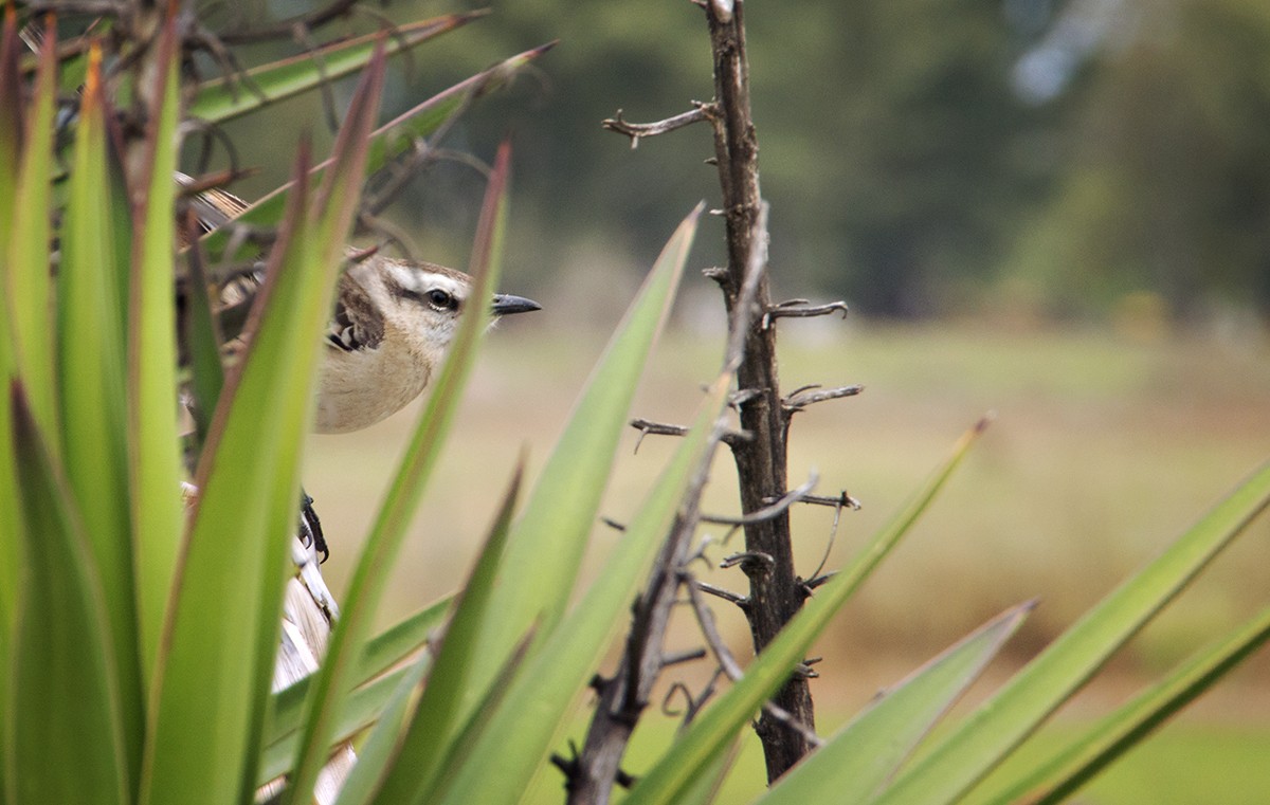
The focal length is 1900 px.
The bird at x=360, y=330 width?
2.7 in
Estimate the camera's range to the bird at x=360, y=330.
17.3 in
